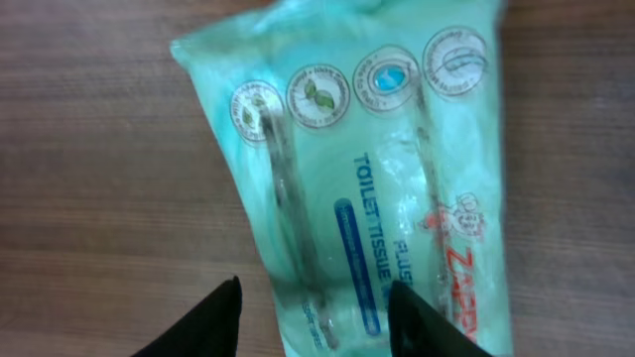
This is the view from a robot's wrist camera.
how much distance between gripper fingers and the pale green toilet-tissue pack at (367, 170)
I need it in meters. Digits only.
0.041
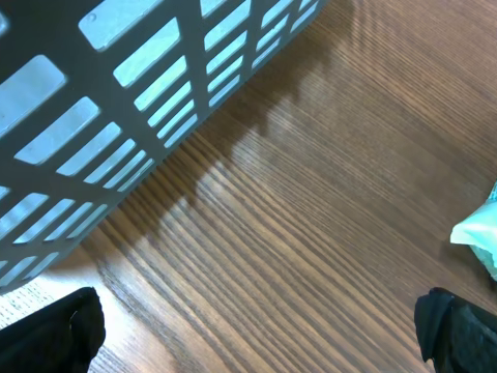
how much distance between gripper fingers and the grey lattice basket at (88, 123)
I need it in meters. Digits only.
0.083
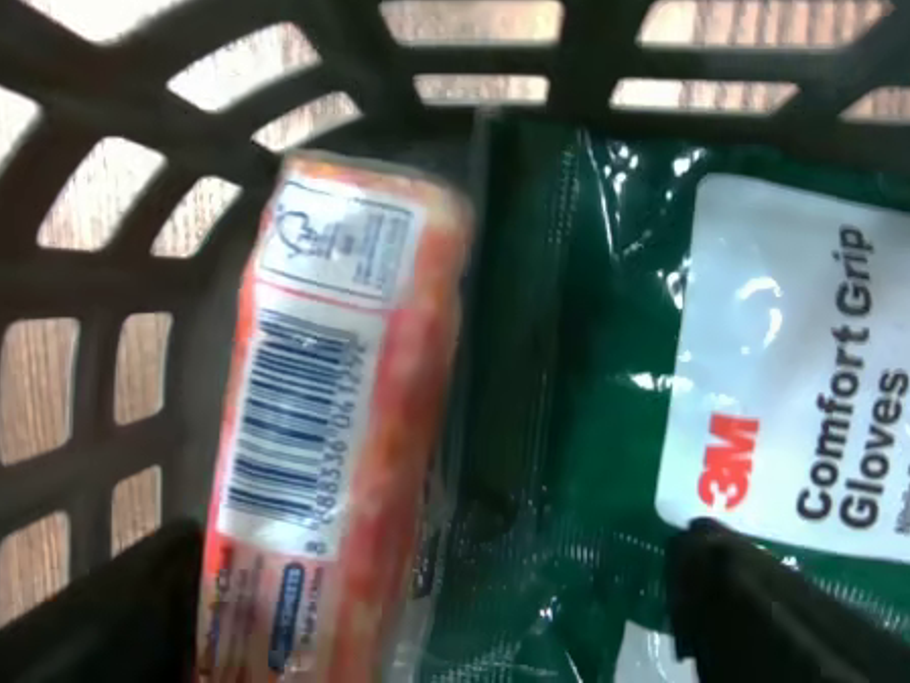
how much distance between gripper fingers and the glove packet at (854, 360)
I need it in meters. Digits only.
0.098
